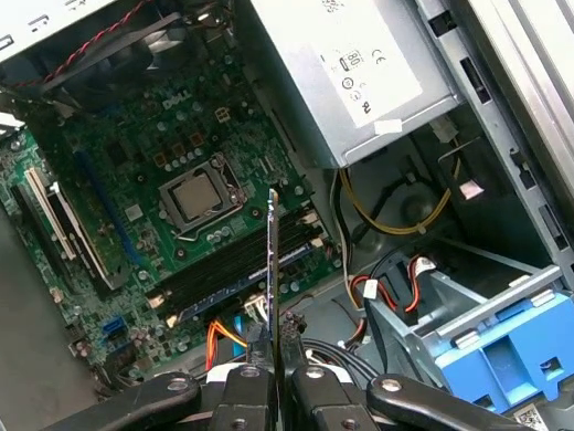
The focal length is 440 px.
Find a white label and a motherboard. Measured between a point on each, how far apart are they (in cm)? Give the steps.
White label: pixel (369, 71), depth ≈ 24.7 cm
Motherboard: pixel (135, 199), depth ≈ 38.8 cm
Difference across the image ≈ 18.6 cm
Depth difference = 38.8 − 24.7 = 14.1 cm
Total distance = √(difference across the image² + depth difference²) = √(18.6² + 14.1²) = 23.3 cm
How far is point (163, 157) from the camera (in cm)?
38.2
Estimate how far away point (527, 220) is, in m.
0.248
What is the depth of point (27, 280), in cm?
36.9
